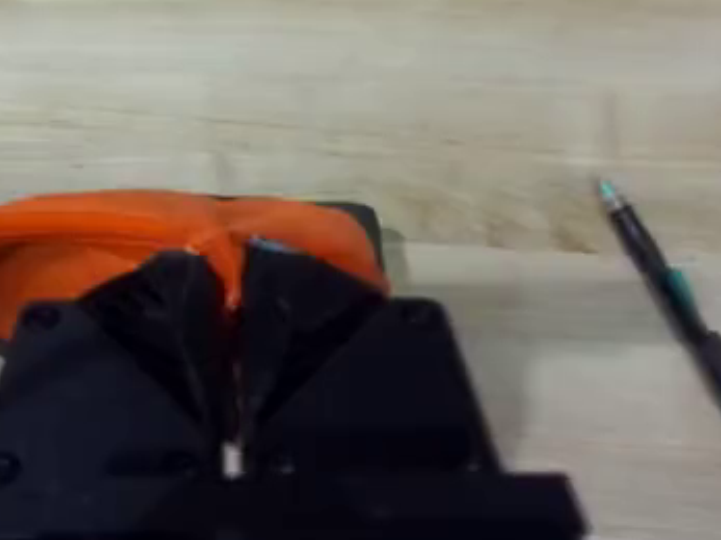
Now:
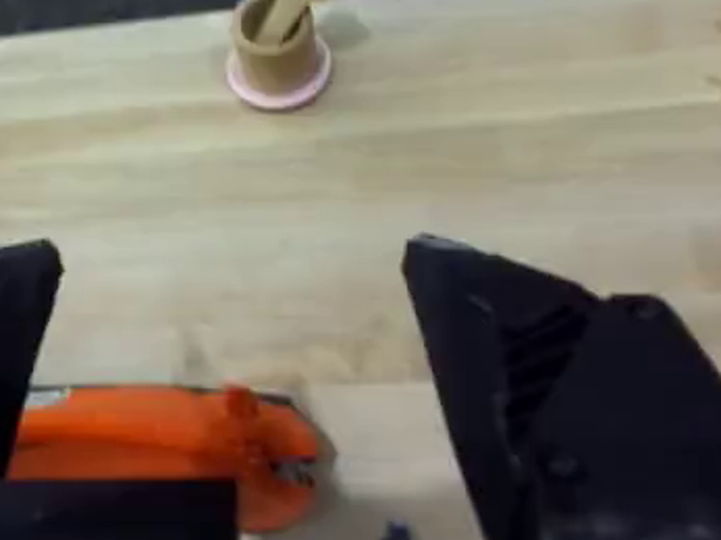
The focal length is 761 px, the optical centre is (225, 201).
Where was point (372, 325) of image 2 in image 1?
[447, 174]
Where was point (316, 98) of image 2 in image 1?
out of view
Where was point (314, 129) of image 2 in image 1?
out of view
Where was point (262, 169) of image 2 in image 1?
out of view
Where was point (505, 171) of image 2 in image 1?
out of view
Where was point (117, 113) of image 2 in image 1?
out of view
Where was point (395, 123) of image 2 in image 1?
out of view
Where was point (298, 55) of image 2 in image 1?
out of view
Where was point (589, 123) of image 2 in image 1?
out of view
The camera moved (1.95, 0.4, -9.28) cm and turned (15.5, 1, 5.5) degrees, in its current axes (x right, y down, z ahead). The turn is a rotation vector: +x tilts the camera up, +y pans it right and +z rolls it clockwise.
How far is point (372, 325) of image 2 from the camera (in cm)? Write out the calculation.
In image 1: (447, 174)
Lens distortion: small
Corrected for the turn = (447, 174) rotated by (-15.5, -1, -5.5) degrees = (444, 361)
Shift in x = 444 - 372 = 72 px
Pixels from centre = 444 - 225 = 219 px
Depth = (focal length × move right - pixels from centre × move ahead) / shift = (761 × 1.95 - 219 × (-9.28)) / 72 = (1483.95 - (-2032.32)) / 72 = 3516.27 / 72 = 48.8 cm
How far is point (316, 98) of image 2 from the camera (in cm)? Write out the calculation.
In image 1: out of view, so can't triangulate
Depth ≈ 57.6 cm
